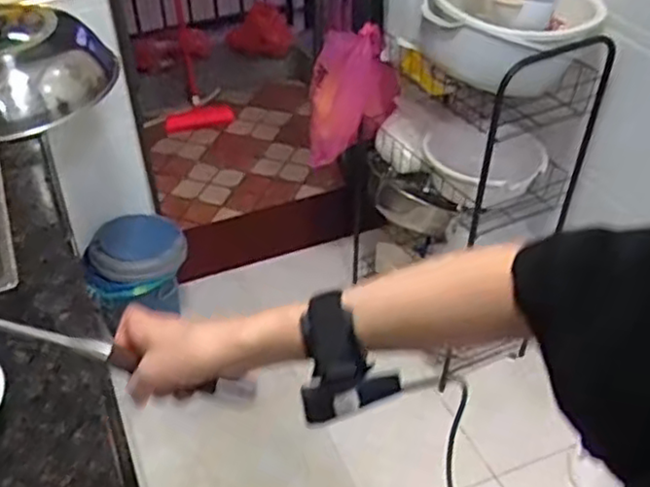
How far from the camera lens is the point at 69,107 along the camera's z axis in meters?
1.233

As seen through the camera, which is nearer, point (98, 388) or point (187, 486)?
point (98, 388)

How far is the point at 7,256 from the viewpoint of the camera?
0.894 m

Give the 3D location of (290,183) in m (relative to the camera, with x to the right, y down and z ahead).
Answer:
(-0.126, -0.213, 2.499)

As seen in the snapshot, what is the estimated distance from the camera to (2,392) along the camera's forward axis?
2.271ft

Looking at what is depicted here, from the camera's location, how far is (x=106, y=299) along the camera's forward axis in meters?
1.630

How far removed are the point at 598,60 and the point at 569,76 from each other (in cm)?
6.4

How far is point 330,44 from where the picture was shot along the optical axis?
1.571 metres

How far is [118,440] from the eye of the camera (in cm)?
68.2

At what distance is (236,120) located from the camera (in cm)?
286.8

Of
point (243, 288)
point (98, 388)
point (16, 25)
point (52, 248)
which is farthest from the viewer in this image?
point (243, 288)

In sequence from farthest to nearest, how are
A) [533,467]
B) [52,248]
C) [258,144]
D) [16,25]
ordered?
[258,144] → [533,467] → [16,25] → [52,248]

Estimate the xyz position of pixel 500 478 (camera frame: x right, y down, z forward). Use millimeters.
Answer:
(378, 509, 1514)

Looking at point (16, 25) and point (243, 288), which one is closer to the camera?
point (16, 25)

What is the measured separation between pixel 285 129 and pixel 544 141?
4.743 feet

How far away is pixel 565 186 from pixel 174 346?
1247 mm

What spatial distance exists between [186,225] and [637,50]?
1387 millimetres

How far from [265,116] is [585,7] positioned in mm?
1642

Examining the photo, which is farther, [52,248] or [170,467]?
[170,467]

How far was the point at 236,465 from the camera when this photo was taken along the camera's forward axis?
4.772ft

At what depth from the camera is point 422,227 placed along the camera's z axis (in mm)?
1690

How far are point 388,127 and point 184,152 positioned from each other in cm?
118.6

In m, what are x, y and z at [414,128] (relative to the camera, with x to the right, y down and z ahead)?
(0.203, -0.264, 1.658)
